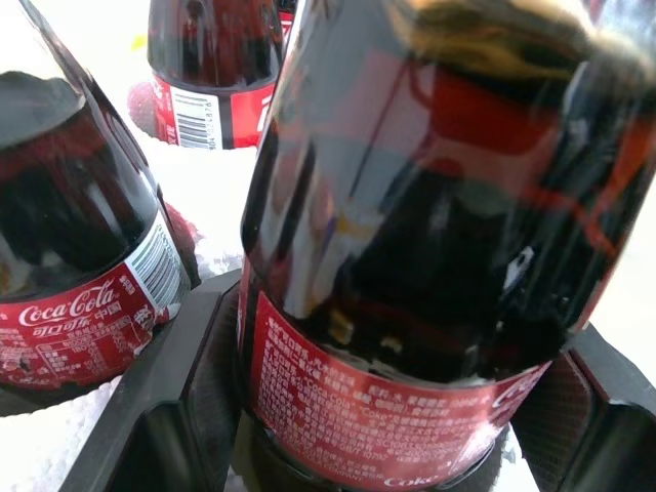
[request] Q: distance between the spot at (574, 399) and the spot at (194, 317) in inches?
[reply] ~2.5 inches
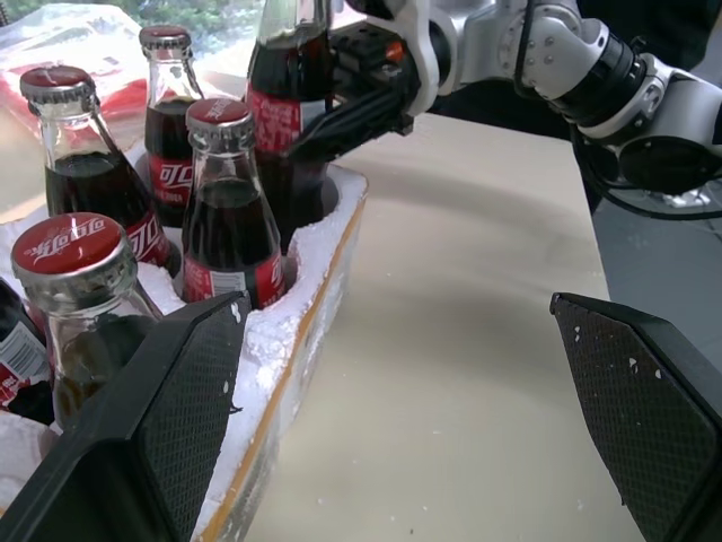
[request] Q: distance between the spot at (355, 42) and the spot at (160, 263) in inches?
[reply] ~6.8 inches
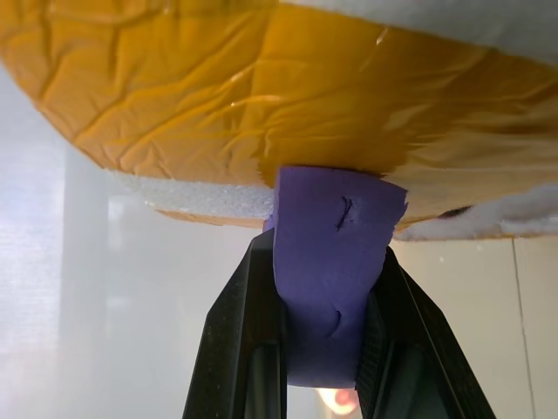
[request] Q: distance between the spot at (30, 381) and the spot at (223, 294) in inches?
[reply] ~20.0 inches
